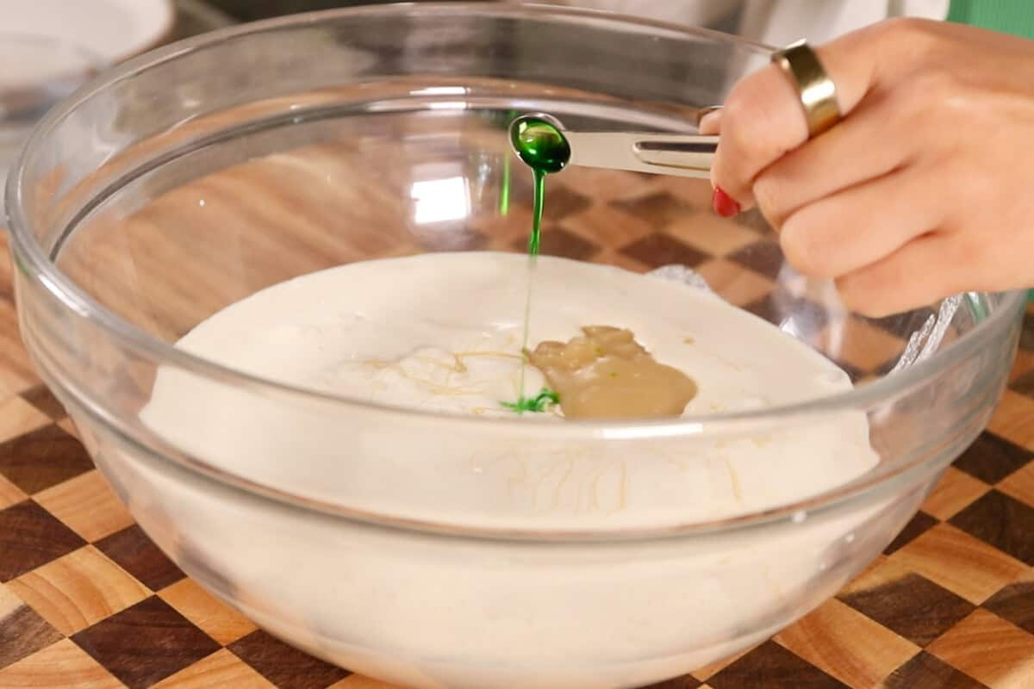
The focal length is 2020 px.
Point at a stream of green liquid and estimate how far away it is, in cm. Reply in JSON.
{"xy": [542, 164], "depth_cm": 55.0}
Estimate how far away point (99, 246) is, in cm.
54.2
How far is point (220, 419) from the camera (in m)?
0.417
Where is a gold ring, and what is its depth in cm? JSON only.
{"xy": [810, 86], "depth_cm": 43.4}
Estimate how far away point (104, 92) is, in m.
0.526
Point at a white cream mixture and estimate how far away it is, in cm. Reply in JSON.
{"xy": [476, 371], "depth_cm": 52.7}
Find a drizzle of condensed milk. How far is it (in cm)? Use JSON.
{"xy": [612, 377], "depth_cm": 53.0}
